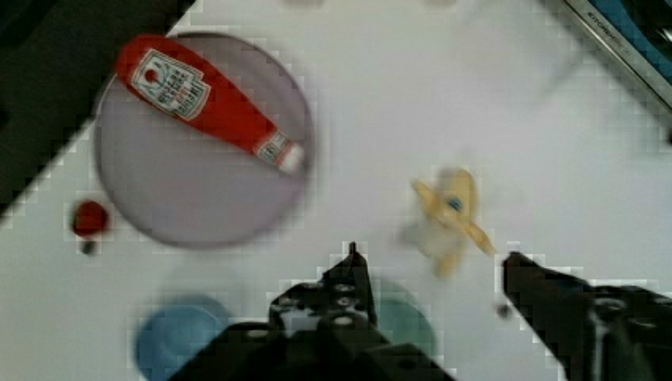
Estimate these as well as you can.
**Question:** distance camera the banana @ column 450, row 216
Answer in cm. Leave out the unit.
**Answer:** 57

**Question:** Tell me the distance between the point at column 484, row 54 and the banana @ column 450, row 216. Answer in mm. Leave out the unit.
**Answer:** 194

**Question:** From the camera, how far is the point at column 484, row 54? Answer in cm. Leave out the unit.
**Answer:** 58

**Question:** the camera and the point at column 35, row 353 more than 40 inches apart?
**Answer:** No.

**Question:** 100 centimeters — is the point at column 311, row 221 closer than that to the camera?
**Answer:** Yes.

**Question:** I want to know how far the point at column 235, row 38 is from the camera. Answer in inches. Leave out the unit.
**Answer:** 23

